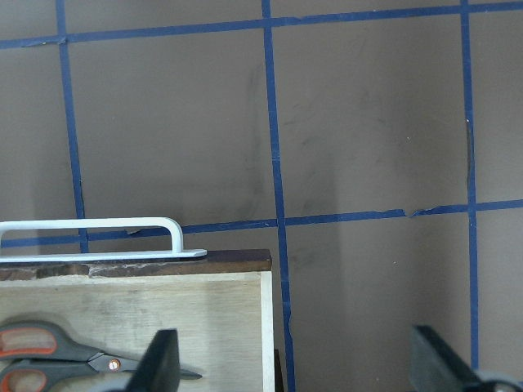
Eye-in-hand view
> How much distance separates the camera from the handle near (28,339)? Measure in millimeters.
approximately 343 mm
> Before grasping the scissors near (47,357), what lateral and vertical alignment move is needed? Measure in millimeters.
210 mm left / 106 mm down
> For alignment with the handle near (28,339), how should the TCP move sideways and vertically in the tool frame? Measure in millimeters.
227 mm left / 89 mm down
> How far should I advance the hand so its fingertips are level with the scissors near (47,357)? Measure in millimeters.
approximately 177 mm
